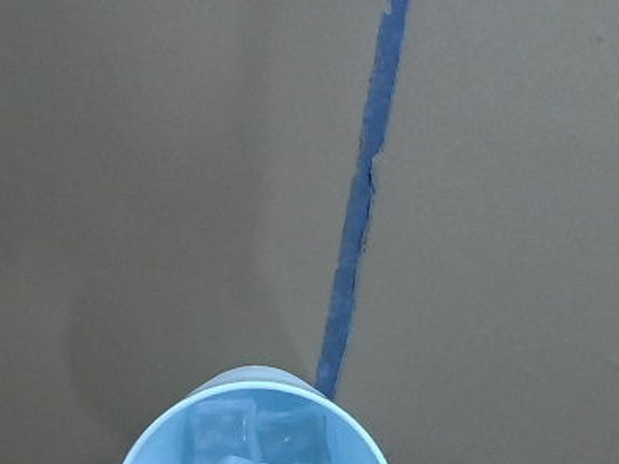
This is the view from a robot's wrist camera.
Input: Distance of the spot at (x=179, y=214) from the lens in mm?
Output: 274 mm
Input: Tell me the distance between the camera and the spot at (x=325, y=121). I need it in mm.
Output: 278 mm
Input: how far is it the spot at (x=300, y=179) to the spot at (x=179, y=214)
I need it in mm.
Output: 47 mm
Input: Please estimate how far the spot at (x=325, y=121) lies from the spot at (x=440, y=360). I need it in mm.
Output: 100 mm
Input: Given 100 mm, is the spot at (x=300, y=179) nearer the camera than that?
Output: no
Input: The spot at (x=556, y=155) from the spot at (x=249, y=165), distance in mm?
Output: 117 mm
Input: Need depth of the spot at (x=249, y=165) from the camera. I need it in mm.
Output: 276 mm
